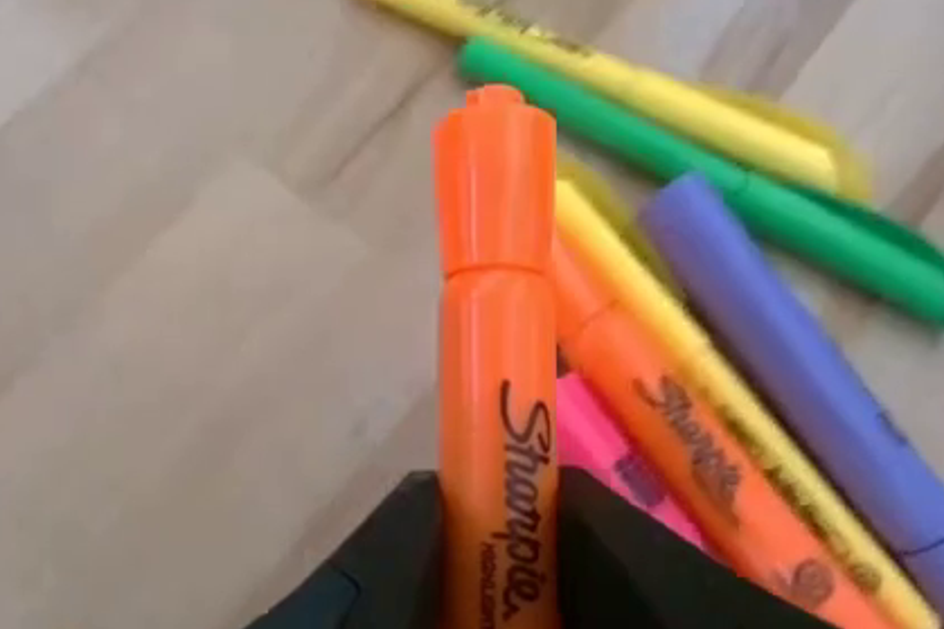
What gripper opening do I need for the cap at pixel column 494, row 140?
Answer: 1.6 cm
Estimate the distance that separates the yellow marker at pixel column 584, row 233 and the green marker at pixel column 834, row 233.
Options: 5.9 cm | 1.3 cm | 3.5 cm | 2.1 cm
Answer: 5.9 cm
